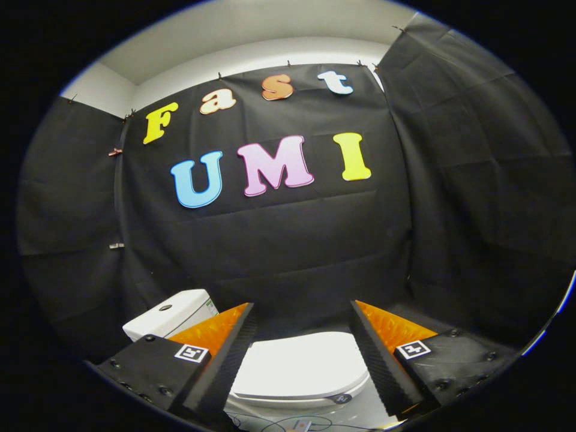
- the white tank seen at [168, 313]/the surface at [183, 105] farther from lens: The surface at [183, 105]
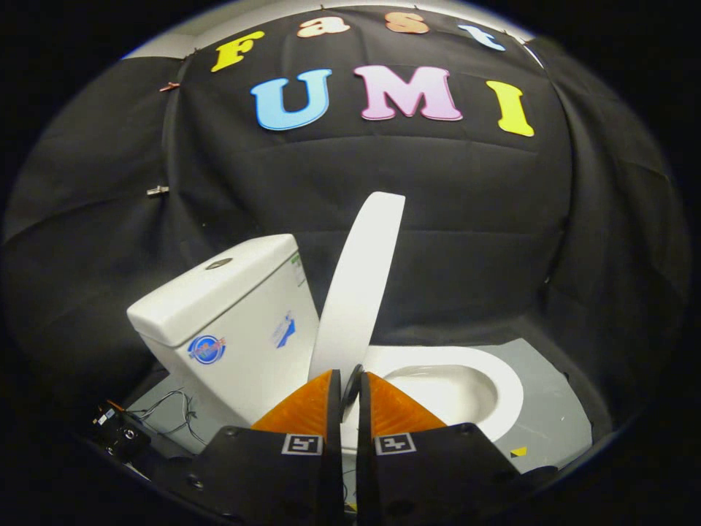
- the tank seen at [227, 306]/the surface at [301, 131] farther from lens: The surface at [301, 131]
